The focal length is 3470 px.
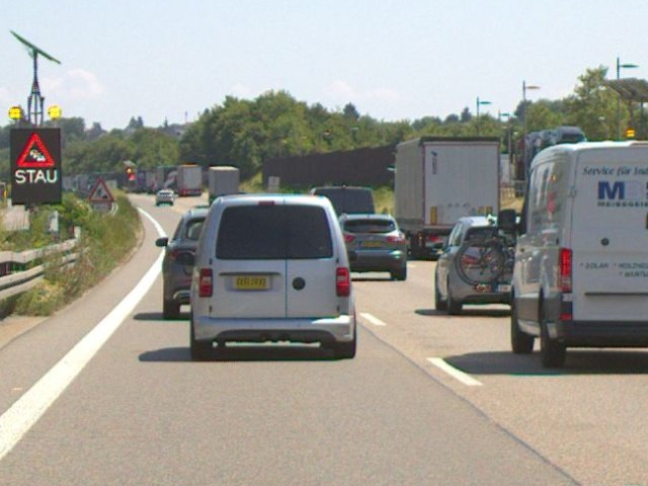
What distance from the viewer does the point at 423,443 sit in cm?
2345

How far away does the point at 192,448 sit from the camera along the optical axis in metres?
22.9

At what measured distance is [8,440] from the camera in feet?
77.7

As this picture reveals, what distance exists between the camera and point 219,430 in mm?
24885

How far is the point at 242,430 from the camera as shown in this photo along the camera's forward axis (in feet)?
81.6

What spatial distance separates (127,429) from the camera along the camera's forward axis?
24.9 metres

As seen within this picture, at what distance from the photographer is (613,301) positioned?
33289 millimetres

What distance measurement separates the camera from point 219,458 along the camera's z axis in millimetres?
21796

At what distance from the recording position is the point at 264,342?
3595cm
